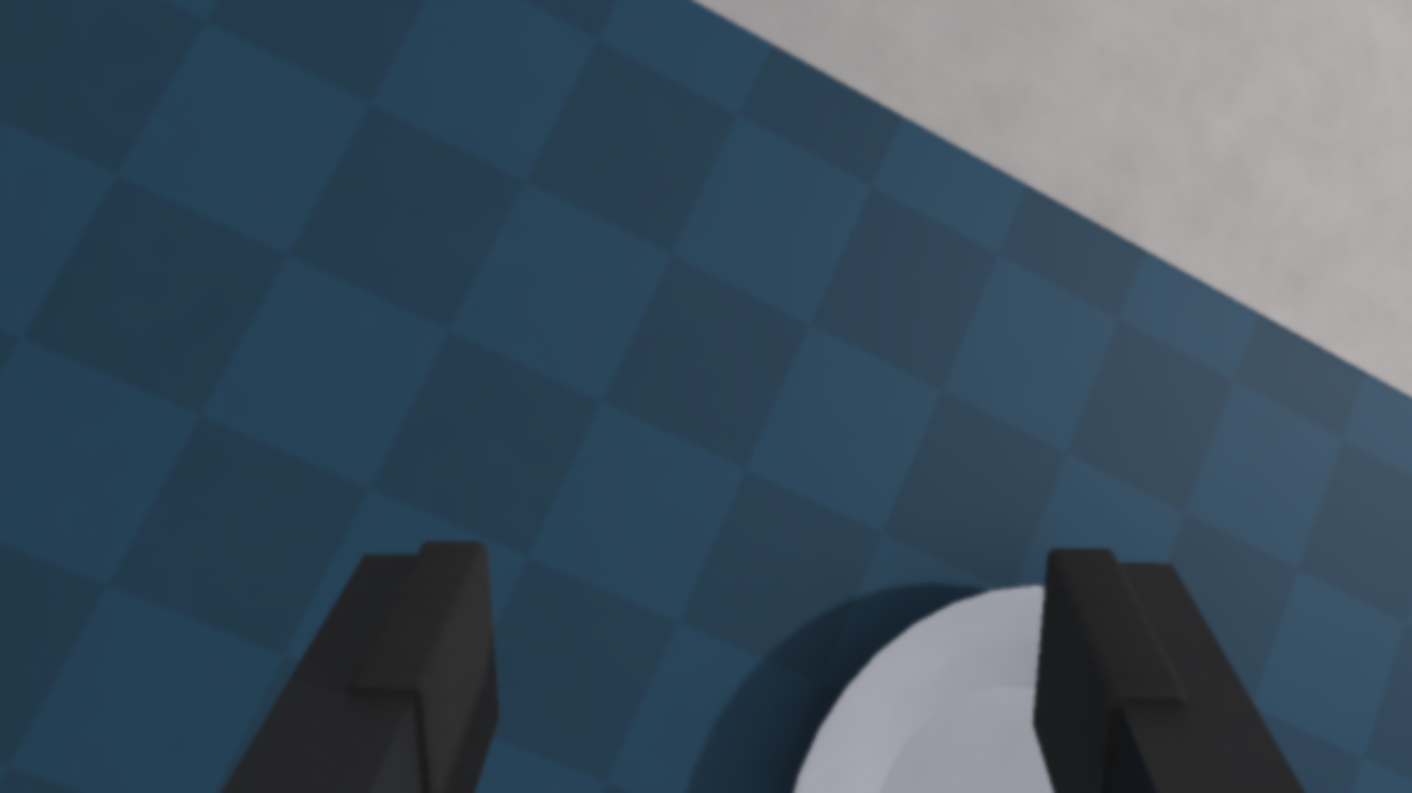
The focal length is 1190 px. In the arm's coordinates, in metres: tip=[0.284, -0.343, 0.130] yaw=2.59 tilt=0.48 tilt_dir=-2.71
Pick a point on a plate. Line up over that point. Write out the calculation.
Plate: at (935, 763)
Where the gripper would land: (568, 475)
Gap right in the picture: about 0.111 m
Gap up in the picture: about -0.087 m
Picture right, in the arm's axes = (cos(yaw), sin(yaw)) = (cos(2.59), sin(2.59)) = (-0.852, 0.524)
Picture up, in the arm's axes = (-sin(yaw), cos(yaw)) = (-0.524, -0.852)
Move = gap right * picture right + gap up * picture up = 0.111 * (-0.852, 0.524) + (-0.087) * (-0.524, -0.852) = (-0.049, 0.132) m
Target = tip + move = (0.284, -0.343) + (-0.049, 0.132) = (0.235, -0.211) m
Length of the move = sqrt((-0.049)^2 + 0.132^2) = 0.141 m
Lined up to begin with (within 0.02 m)? 0.141 >= 0.02, so no
